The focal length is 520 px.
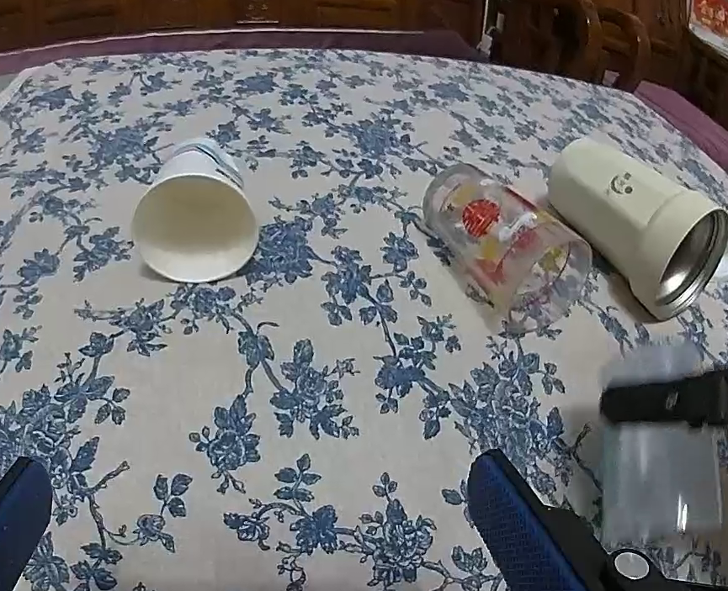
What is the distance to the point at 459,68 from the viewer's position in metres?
0.688

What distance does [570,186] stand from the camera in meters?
0.368

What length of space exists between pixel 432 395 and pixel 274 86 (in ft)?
1.381

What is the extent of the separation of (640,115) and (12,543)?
88.5cm

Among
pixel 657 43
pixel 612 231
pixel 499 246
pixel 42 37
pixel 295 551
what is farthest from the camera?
pixel 657 43

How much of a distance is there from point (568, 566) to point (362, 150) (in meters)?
0.407

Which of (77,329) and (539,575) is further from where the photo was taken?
(77,329)

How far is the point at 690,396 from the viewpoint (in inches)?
6.38

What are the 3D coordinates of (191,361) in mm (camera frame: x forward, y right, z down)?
(249, -86, 34)

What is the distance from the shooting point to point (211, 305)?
0.917ft

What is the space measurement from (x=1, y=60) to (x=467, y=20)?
1.221m

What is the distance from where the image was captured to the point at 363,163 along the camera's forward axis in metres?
0.414

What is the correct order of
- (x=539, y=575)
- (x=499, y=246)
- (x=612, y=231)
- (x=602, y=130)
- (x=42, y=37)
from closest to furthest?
(x=539, y=575)
(x=499, y=246)
(x=612, y=231)
(x=602, y=130)
(x=42, y=37)

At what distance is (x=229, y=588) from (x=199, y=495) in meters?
0.043

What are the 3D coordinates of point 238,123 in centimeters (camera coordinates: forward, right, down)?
(45.4, -11.2, -16.2)

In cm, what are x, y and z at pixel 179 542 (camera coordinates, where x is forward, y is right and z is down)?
(18.0, -7.0, 9.9)

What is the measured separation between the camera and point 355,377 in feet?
0.846

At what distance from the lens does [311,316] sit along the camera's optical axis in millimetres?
285

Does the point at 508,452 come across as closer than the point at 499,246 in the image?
Yes

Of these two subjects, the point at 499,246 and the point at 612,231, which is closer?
the point at 499,246

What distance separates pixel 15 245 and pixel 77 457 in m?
0.183

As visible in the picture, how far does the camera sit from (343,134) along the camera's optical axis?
0.463 metres

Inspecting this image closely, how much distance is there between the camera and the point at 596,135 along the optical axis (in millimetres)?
584
